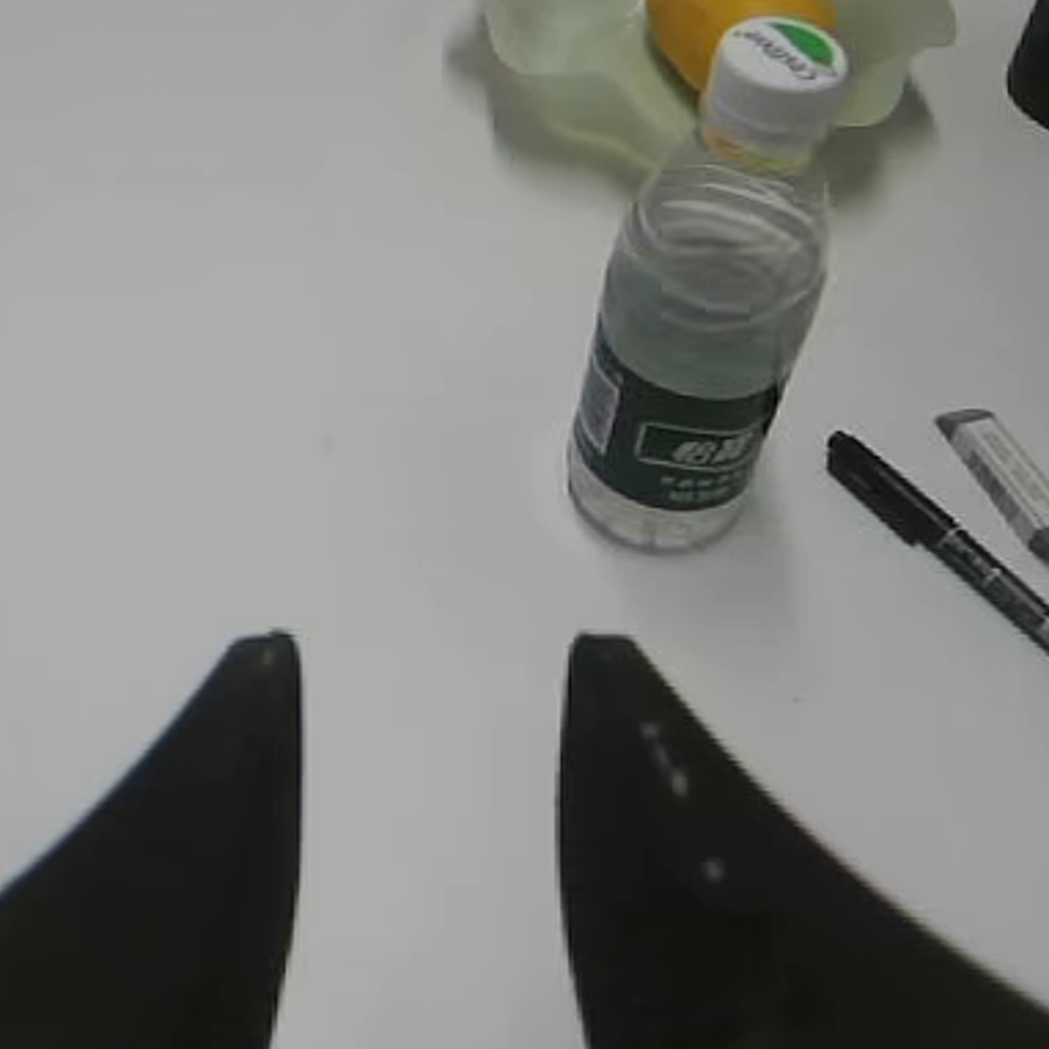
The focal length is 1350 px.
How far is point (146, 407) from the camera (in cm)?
45.1
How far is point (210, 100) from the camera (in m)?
0.573
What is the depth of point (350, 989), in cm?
32.5
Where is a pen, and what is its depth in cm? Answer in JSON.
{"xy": [877, 484], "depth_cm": 42.8}
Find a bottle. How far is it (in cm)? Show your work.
Location: (718, 256)
Edge pixels: (616, 250), (812, 315)
Apparent size = √((812 − 616)² + (315 − 250)²) = 206 px
True size ≈ 5.3 cm
Depth = focal length × true size / apparent size = 1350 × 5.3 / 206 = 34.7 cm
